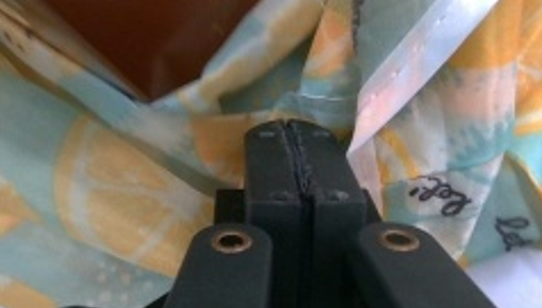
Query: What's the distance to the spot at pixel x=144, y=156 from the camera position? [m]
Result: 0.121 m
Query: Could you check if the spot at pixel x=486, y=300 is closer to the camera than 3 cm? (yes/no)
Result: No
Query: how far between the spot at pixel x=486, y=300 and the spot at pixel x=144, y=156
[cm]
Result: 8.4 cm
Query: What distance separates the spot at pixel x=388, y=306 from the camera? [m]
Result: 0.063 m
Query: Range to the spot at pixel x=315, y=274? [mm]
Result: 80 mm
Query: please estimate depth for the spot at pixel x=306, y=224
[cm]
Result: 8.0 cm
